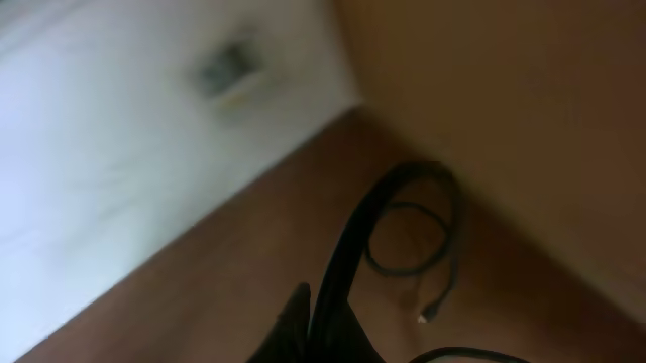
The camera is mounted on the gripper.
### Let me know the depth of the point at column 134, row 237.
Approx. 22.6 inches

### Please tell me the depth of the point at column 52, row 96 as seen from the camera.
Approx. 15.1 inches

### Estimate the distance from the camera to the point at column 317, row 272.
Approx. 19.7 inches

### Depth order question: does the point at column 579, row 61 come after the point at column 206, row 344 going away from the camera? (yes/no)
No

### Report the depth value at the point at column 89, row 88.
Approx. 15.7 inches

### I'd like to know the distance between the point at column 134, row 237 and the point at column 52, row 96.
Approx. 10.8 inches

